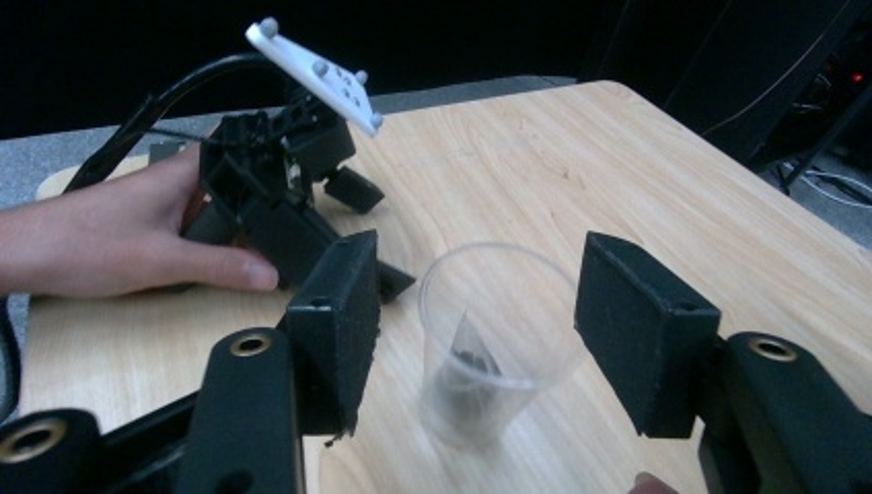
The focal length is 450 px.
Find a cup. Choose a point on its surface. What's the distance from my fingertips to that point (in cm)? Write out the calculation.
Where the fingertips would meet: at (470, 272), depth ~ 11.2 cm
Cup: at (498, 293), depth ~ 21.7 cm
Ahead = object depth - fingertip depth = 21.7 - 11.2 = 10.5 cm
Right of the fingertips ~ 2.2 cm
Down from the fingertips ~ 1.6 cm
Distance = sqrt(ahead**2 + right**2 + down**2) = sqrt(10.5**2 + 2.2**2 + 1.6**2) = 10.8 cm
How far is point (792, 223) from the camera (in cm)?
39.7
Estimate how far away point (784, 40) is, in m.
1.098
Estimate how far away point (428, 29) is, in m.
1.168
